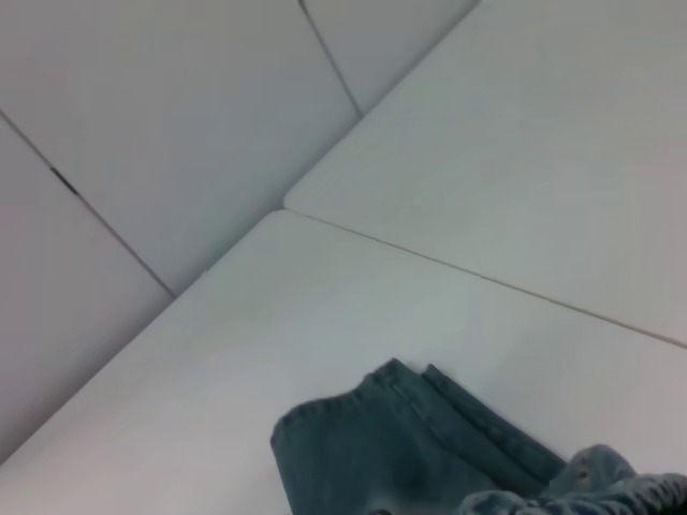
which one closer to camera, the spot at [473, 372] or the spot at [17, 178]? The spot at [473, 372]
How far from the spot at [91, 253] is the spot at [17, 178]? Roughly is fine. 12 cm
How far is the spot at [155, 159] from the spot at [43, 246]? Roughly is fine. 16 cm
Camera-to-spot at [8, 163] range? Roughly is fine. 68 cm
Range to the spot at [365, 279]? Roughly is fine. 71 cm
